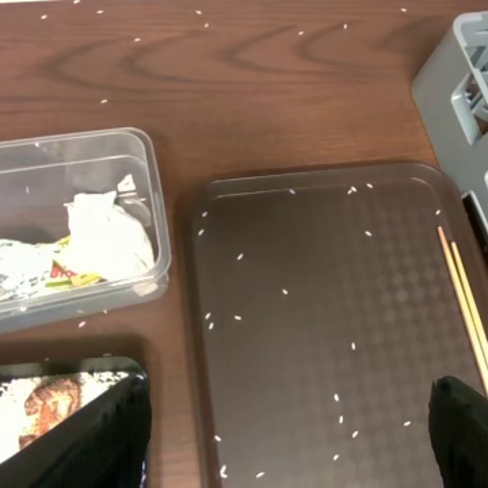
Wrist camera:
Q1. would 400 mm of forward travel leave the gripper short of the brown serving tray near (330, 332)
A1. Nope.

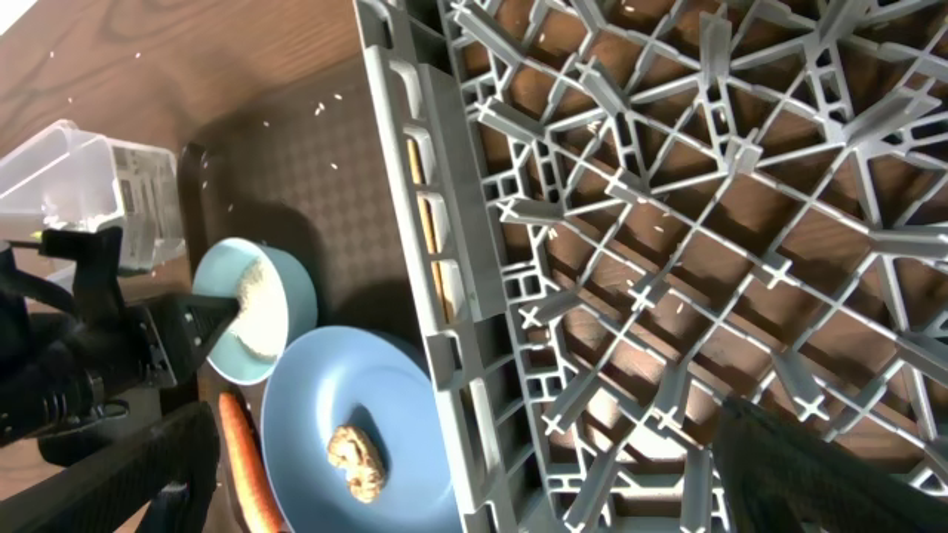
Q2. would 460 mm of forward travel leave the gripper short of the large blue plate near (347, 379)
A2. Nope.

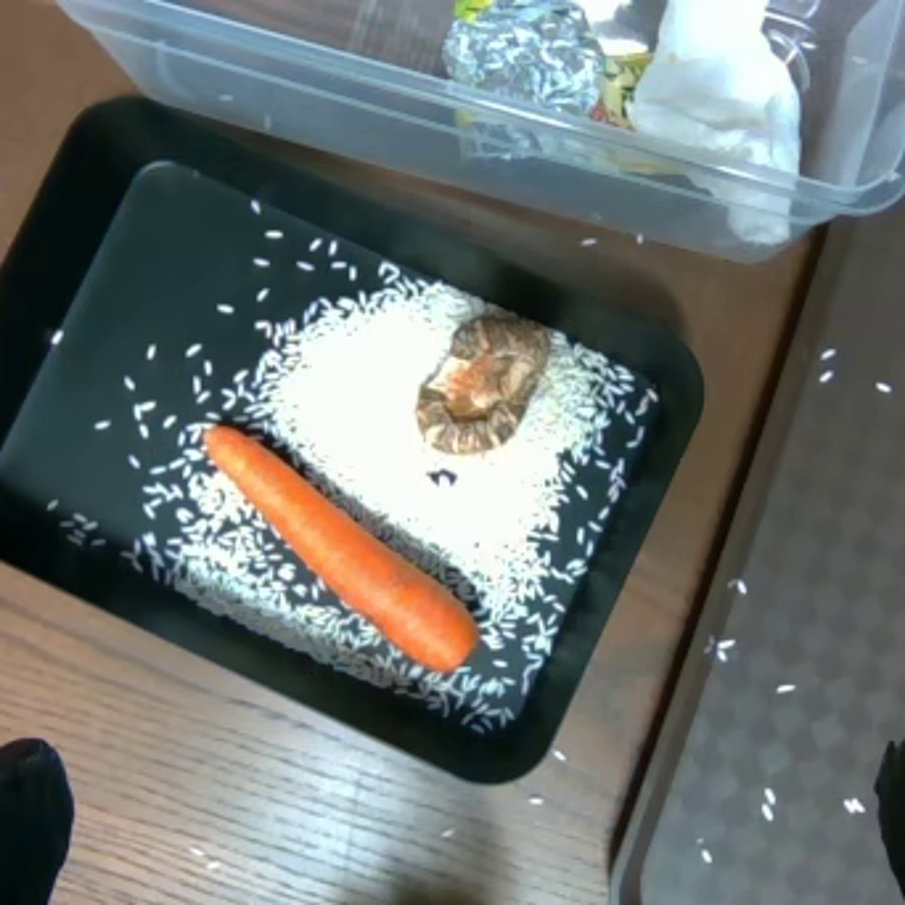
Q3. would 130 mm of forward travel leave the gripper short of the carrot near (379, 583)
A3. Yep.

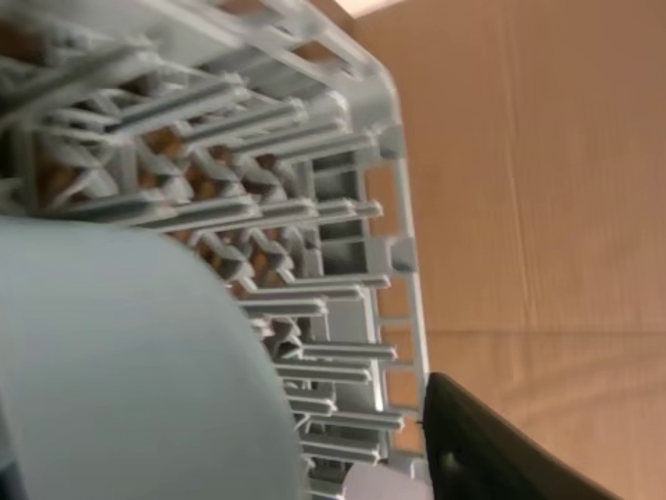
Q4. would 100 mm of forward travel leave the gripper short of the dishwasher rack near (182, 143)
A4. Yep.

